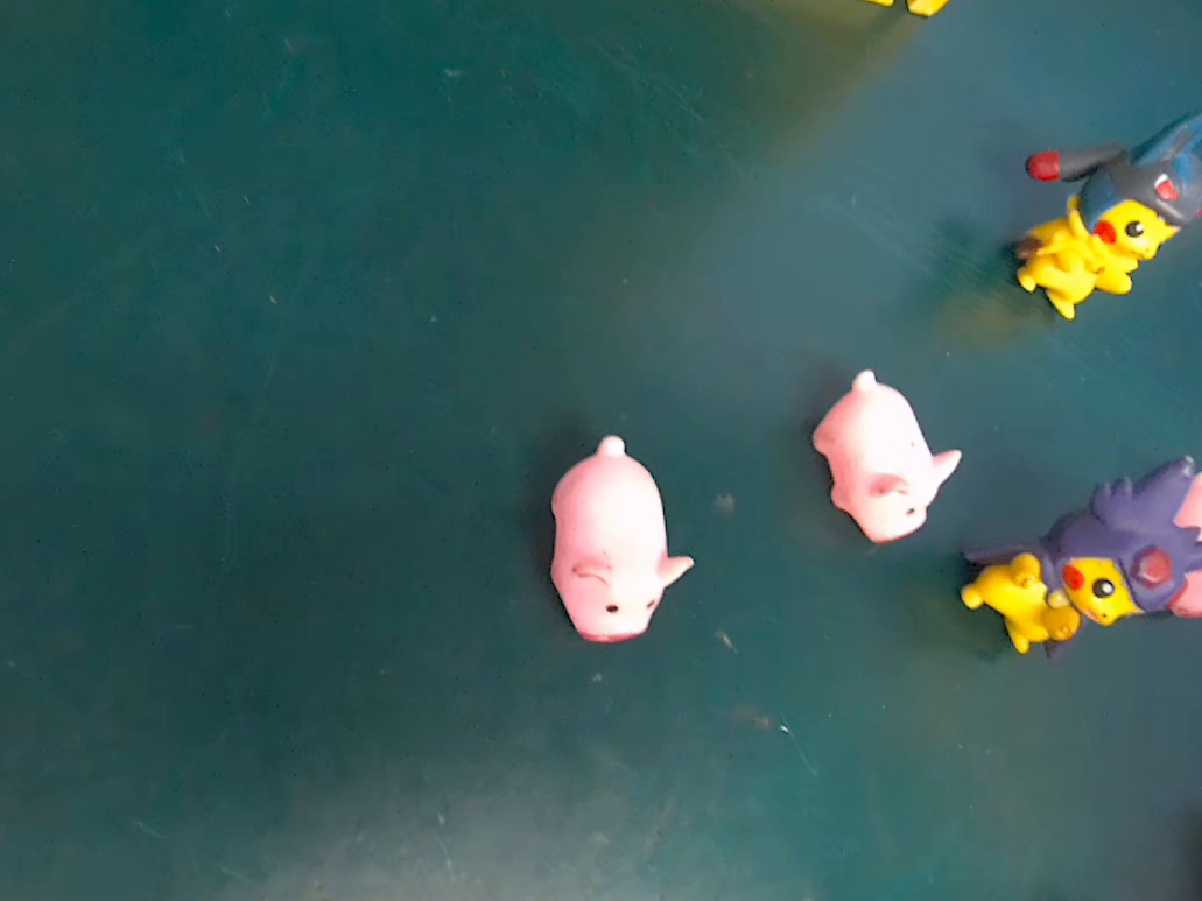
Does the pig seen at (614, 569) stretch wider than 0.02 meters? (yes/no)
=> yes
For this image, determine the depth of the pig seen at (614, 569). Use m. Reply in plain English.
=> From where the picture was taken, the pig seen at (614, 569) is about 0.200 meters away.
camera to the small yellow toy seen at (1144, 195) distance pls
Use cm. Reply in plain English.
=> From the viewpoint of this photo, the small yellow toy seen at (1144, 195) is 26.8 centimeters away.
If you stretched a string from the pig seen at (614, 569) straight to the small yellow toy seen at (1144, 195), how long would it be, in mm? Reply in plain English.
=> The actual distance between the pig seen at (614, 569) and the small yellow toy seen at (1144, 195) is close to 227 millimeters.
